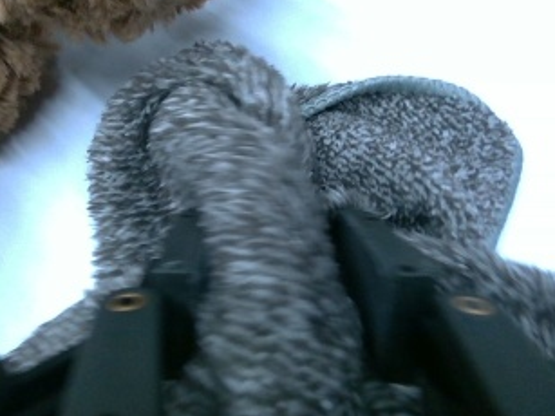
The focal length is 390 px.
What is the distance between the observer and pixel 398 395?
0.075 meters

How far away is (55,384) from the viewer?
2.26 inches

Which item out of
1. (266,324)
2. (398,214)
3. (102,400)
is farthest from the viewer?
(398,214)

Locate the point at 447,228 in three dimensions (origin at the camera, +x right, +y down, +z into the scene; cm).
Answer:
(5.0, 0.6, 12.2)

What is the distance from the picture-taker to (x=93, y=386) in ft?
0.156

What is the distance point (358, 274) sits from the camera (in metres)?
0.082

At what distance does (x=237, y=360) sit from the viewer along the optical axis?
2.62 inches

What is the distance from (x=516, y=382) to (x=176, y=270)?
0.052 metres

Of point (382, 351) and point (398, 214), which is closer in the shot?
point (382, 351)

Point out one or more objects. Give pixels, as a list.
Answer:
- cloth (413, 145)

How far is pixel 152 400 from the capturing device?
0.154ft

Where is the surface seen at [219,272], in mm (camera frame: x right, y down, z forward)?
(-11, 12, 75)

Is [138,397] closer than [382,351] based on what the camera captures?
Yes

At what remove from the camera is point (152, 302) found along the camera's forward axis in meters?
0.063

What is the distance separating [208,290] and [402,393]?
0.040 m

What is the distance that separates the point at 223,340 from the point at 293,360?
0.013 meters

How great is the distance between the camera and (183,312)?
0.069 m
